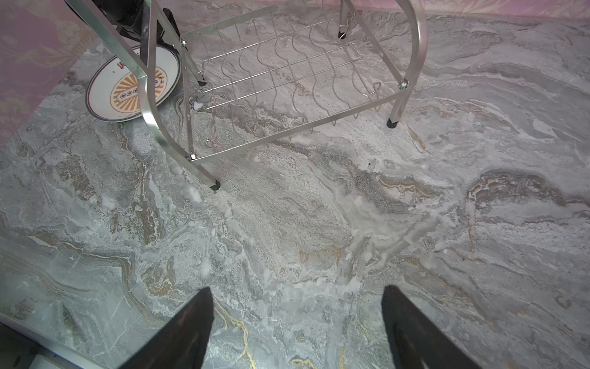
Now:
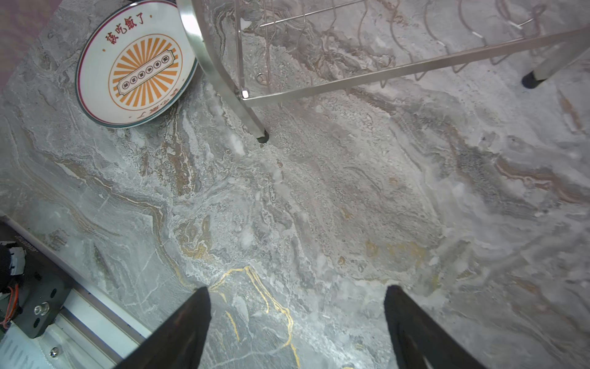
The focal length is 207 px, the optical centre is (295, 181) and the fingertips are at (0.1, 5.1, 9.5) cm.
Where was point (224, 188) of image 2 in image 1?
[185, 231]
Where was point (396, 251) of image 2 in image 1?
[322, 254]
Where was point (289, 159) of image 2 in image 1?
[237, 199]
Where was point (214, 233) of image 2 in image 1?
[177, 270]
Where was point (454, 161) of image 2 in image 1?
[352, 182]
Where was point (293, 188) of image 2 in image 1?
[241, 221]
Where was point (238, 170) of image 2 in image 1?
[196, 214]
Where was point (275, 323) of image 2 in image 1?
[233, 337]
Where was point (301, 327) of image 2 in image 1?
[255, 335]
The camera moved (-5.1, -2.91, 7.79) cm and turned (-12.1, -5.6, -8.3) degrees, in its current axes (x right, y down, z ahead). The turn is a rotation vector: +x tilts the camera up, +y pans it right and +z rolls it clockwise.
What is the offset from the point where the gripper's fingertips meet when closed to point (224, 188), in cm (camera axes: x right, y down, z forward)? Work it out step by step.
In image 1: (185, 231)
Lens distortion: small, but non-square pixels can throw off triangulation
Depth ≈ 26.2 cm
Right of the camera = (x - centre x) · depth / focal length = (224 - 295) · 26.2 / 207 = -9.0 cm
Down from the camera = (y - centre y) · depth / focal length = (188 - 181) · 26.2 / 207 = 0.9 cm
From the fingertips = (right, down, depth) - fingertips = (-9.0, 0.9, 26.2) - (0.1, 5.1, 9.5) = (-9.1, -4.2, 16.7) cm
Between the fingers? no
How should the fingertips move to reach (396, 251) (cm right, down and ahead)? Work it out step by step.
In image 1: (322, 254)
Lens distortion: small
Corrected for the turn = (322, 254) rotated by (12.1, 5.6, 8.3) degrees = (334, 213)
Disparity in x = 334 - 396 = -62 px
Pixels from centre = 334 - 295 = 39 px
Depth = (focal length · move right - pixels from centre · move ahead) / disparity = (207 · (-5.1) - 39 · 7.79) / (-62) = (-1055.7 - 303.81) / (-62) = -1359.51 / (-62) = 21.9 cm
Right of the camera ≈ 10.8 cm
Down from the camera ≈ 6.9 cm
From the fingertips = (right, down, depth) - fingertips = (10.8, 6.9, 21.9) - (0.1, 5.1, 9.5) = (10.7, 1.8, 12.4) cm
Between the fingers? no
